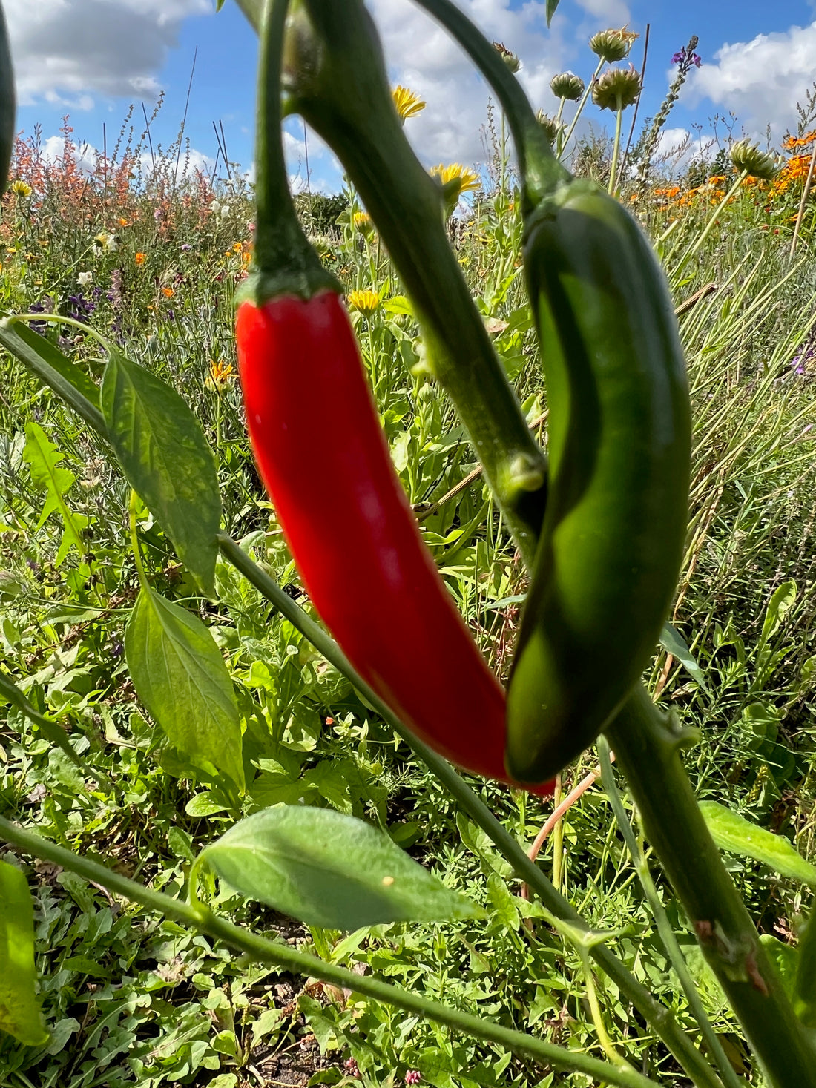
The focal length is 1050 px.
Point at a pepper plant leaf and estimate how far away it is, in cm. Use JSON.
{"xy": [328, 871], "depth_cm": 16.6}
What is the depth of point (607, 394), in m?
0.138
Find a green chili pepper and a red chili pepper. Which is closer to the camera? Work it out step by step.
Green chili pepper: pixel (597, 477), depth ≈ 14.1 cm
Red chili pepper: pixel (363, 530), depth ≈ 16.7 cm
Comparison: 14.1 < 16.7
Closer to the camera: green chili pepper
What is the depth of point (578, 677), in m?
0.146
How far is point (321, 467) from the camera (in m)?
0.163
